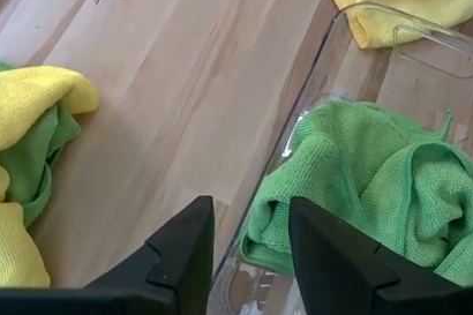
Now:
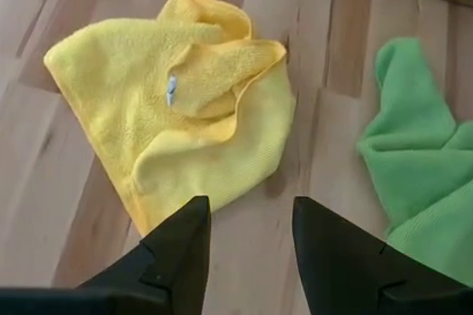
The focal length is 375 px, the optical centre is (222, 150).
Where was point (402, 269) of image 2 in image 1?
on the gripper
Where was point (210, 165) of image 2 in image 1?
[418, 4]
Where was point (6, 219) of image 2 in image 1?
[260, 21]
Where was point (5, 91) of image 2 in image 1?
out of view
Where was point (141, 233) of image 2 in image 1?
[360, 45]
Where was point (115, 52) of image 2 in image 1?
out of view
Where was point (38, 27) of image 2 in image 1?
out of view
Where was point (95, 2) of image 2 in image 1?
out of view
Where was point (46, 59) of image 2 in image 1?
out of view
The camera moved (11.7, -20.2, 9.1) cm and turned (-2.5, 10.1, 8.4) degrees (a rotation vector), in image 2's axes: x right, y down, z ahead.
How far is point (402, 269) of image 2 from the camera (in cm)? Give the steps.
In image 1: it moves with the camera, so can't triangulate
Depth by eye ≈ 6.5 cm
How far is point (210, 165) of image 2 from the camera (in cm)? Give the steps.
In image 1: (418, 4)
Lens distortion: small
Without the rotation = (418, 4) rotated by (2.5, -10.1, -8.4) degrees = (320, -26)
Parallax in y = -26 - 165 = -191 px
Pixels from centre = -26 - 150 = -176 px
Depth = (focal length * move down - pixels from centre * move ahead) / parallax = (375 * (-20.2) - (-176) * 9.1) / (-191) = (-7575 - (-1601.6)) / (-191) = -5973.4 / (-191) = 31.3 cm
